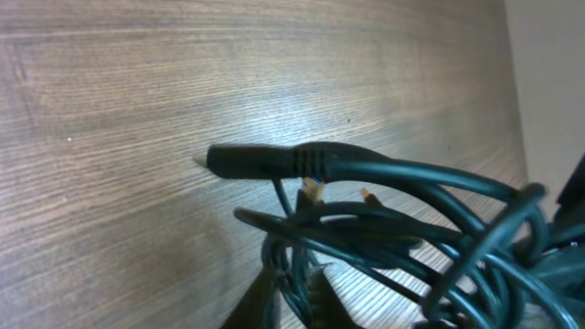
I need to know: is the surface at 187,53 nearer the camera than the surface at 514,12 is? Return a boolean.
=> true
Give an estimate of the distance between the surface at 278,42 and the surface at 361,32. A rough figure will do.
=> 130 mm
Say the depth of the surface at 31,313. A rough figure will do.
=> 168 mm
